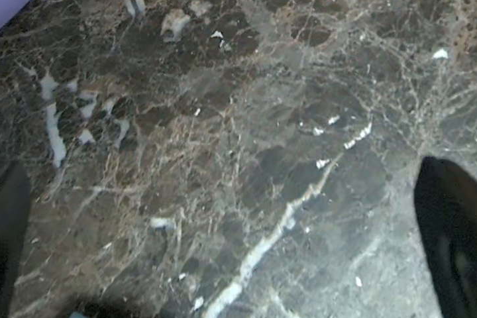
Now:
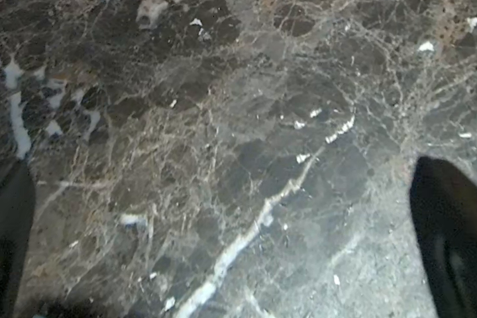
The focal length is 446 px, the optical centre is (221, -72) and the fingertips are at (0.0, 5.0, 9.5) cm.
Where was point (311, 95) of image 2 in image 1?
[328, 102]
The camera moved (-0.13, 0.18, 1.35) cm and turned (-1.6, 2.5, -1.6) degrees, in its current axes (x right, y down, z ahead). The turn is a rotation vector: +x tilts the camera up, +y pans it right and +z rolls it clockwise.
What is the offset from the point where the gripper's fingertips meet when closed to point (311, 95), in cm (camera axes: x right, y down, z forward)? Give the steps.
Match in image 1: (328, 102)
Lens distortion: small
Corrected for the turn = (328, 102) rotated by (1.6, -2.5, 1.6) degrees = (302, 89)
Shift in x = 302 − 311 = -9 px, too small to triangulate
Depth by eye ≈ 21.2 cm
Right of the camera ≈ 4.3 cm
Down from the camera ≈ 7.4 cm
Offset = (right, down, depth) − fingertips = (4.3, 7.4, 21.2) − (0.0, 5.0, 9.5) = (4.3, 2.4, 11.7) cm
If I closed now, would that point be between the fingertips? no
